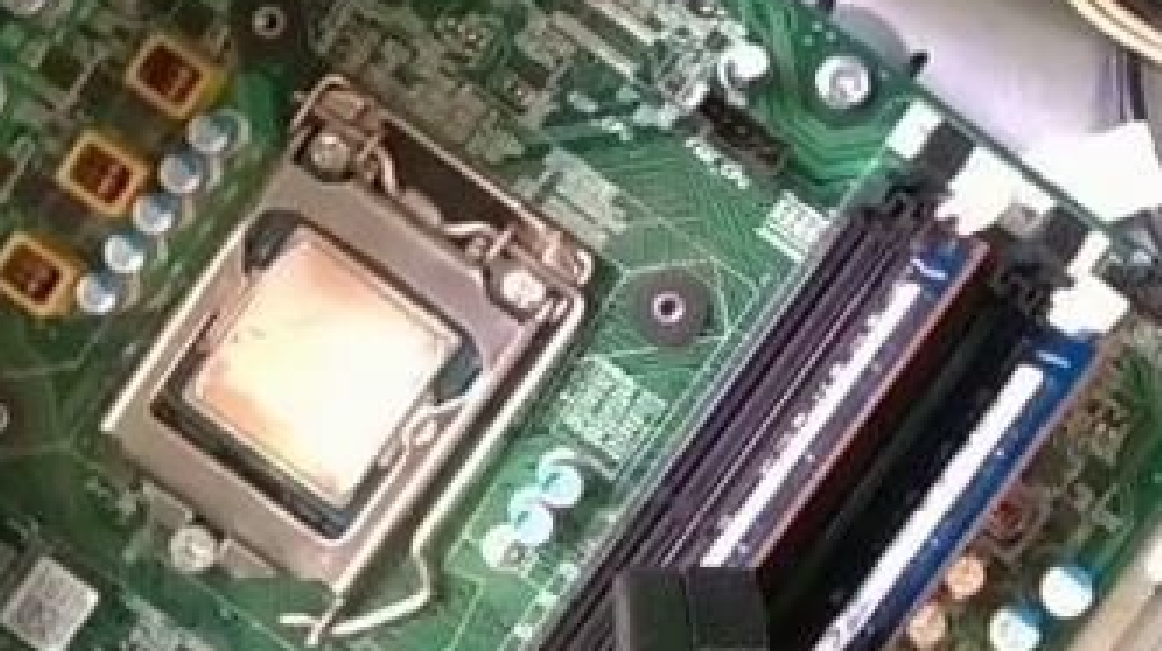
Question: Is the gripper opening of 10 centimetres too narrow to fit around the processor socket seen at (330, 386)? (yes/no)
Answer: No

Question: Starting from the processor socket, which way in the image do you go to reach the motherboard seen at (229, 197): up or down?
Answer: Up

